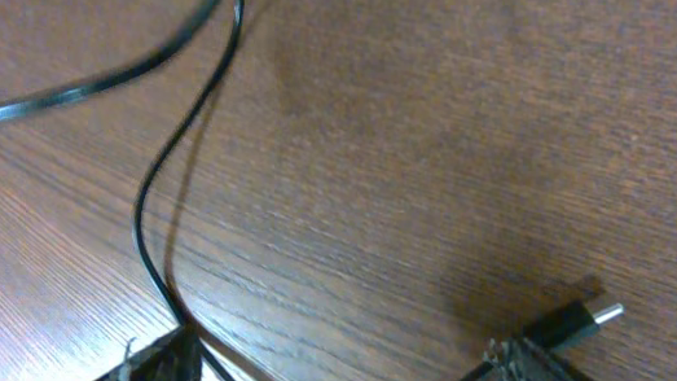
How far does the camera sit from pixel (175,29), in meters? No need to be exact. 0.20 m
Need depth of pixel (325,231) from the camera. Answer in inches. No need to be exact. 6 in
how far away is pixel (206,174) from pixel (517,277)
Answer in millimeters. 123 mm
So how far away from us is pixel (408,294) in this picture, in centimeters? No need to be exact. 13 cm
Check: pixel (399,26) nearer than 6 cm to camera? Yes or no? no
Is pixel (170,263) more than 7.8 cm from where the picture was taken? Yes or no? yes
